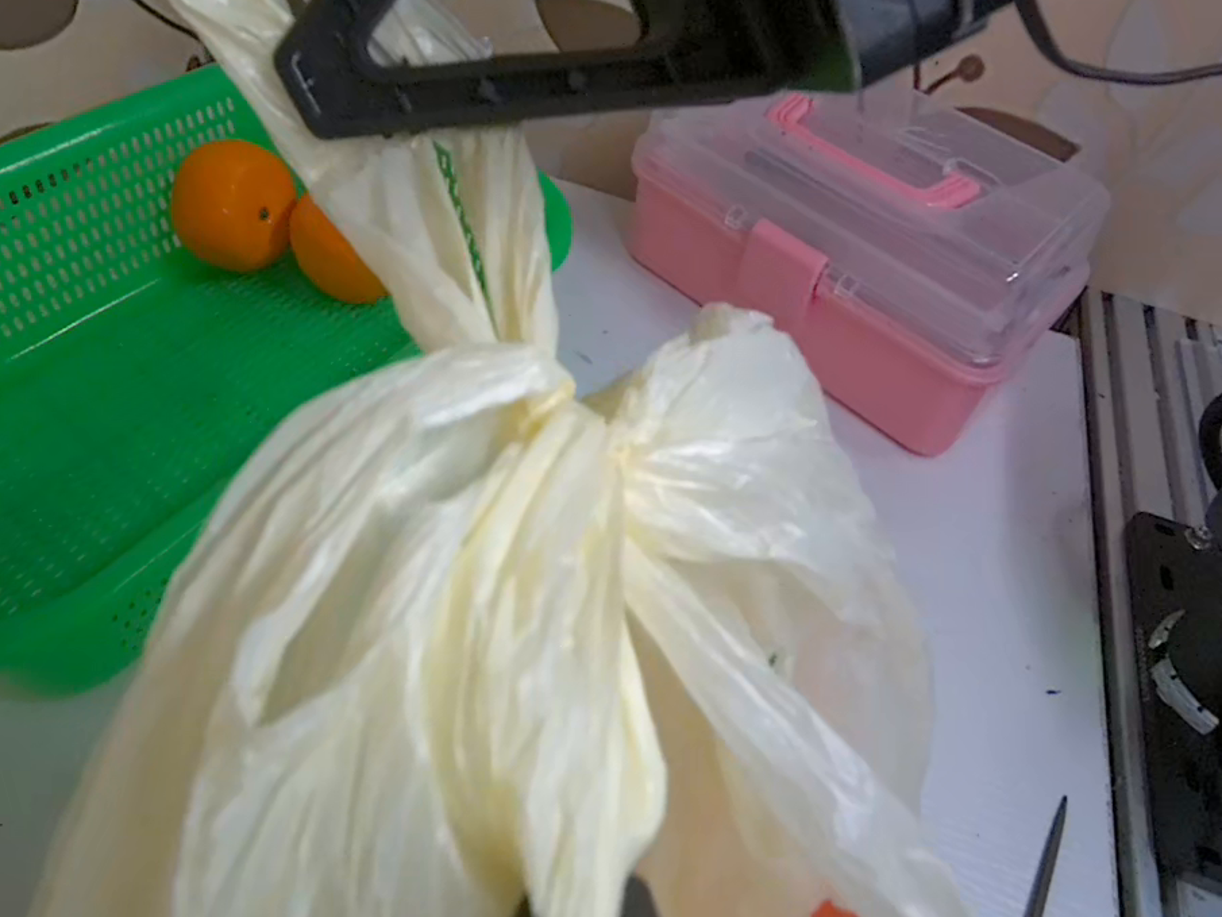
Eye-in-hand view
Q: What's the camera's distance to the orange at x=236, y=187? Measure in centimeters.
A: Around 53.8 centimeters.
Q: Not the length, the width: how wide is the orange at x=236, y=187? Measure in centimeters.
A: Around 6.9 centimeters, I'd say.
